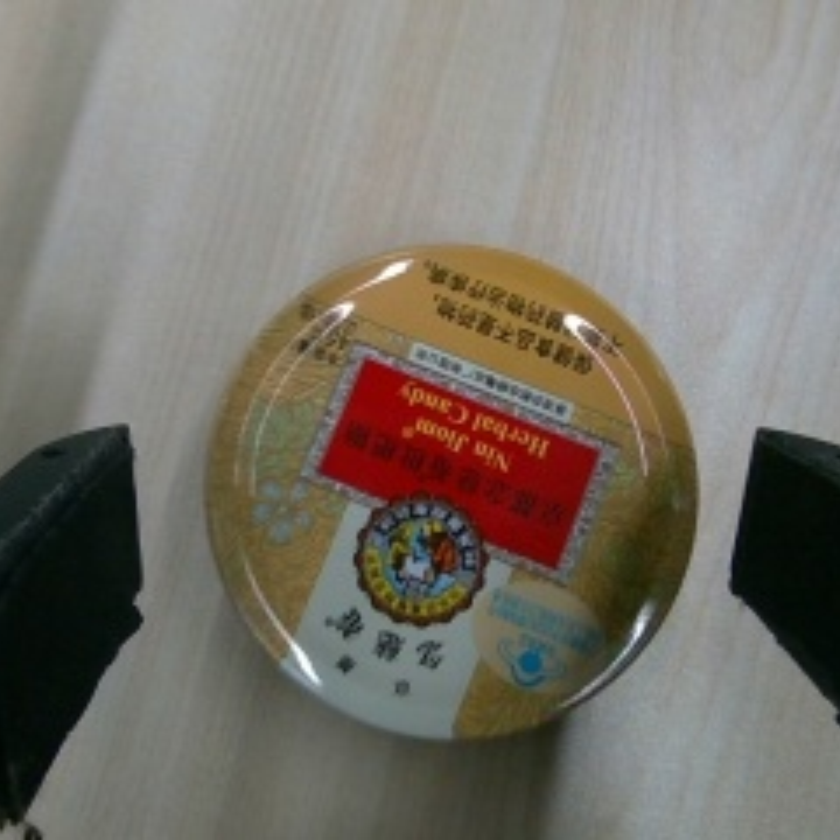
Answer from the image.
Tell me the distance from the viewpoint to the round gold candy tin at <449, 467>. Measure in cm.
10.9
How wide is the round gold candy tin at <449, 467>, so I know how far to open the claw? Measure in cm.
7.0
